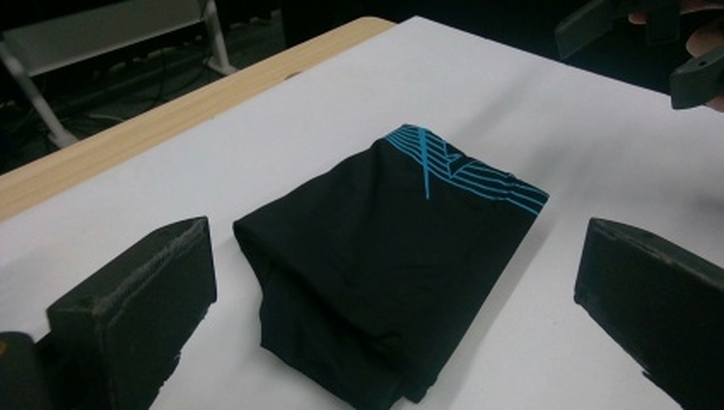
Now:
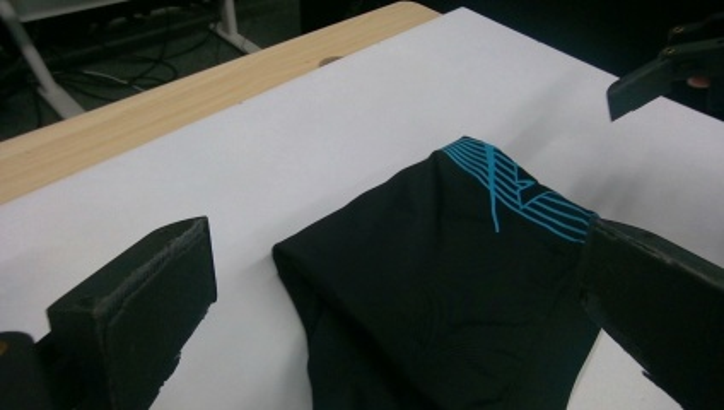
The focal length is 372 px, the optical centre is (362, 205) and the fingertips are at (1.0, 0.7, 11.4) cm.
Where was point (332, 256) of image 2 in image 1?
[280, 226]
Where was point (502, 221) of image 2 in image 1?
[433, 189]
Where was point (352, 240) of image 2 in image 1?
[298, 213]
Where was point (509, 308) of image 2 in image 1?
[430, 255]
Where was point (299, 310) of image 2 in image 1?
[257, 273]
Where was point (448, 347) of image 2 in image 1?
[373, 286]
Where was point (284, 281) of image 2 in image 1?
[243, 250]
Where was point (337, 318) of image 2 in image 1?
[283, 273]
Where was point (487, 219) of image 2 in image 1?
[420, 189]
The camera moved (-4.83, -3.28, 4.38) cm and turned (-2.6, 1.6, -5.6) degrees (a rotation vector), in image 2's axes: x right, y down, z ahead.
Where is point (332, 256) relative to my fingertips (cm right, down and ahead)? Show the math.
Same point in image 1: (280, 226)
Lens distortion: small
With the camera's turn undone = (280, 226) rotated by (2.6, -1.6, 5.6) degrees = (268, 201)
Parallax in x = 268 − 332 = -64 px
Pixels from centre = 268 − 362 = -94 px
Depth = (focal length × move right − pixels from centre × move ahead) / parallax = (372 × (-4.83) − (-94) × 4.38) / (-64) = (-1796.76 − (-411.72)) / (-64) = -1385.04 / (-64) = 21.6 cm
Right of the camera = (x − centre x) × depth / focal length = (332 − 362) × 21.6 / 372 = -1.7 cm
Down from the camera = (y − centre y) × depth / focal length = (256 − 205) × 21.6 / 372 = 3.0 cm
From the fingertips = (right, down, depth) − fingertips = (-1.7, 3.0, 21.6) − (1.0, 0.7, 11.4) = (-2.7, 2.3, 10.2) cm
Would closing now pinch that exact spot? no
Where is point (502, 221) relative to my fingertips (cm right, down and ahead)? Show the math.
Same point in image 1: (433, 189)
Lens distortion: small
With the camera's turn undone = (433, 189) rotated by (2.6, -1.6, 5.6) degrees = (425, 179)
Parallax in x = 425 − 502 = -77 px
Pixels from centre = 425 − 362 = 63 px
Depth = (focal length × move right − pixels from centre × move ahead) / parallax = (372 × (-4.83) − 63 × 4.38) / (-77) = (-1796.76 − 275.94) / (-77) = -2072.7 / (-77) = 26.9 cm
Right of the camera = (x − centre x) × depth / focal length = (502 − 362) × 26.9 / 372 = 10.1 cm
Down from the camera = (y − centre y) × depth / focal length = (221 − 205) × 26.9 / 372 = 1.2 cm
From the fingertips = (right, down, depth) − fingertips = (10.1, 1.2, 26.9) − (1.0, 0.7, 11.4) = (9.1, 0.5, 15.5) cm
Would closing now pinch that exact spot? no
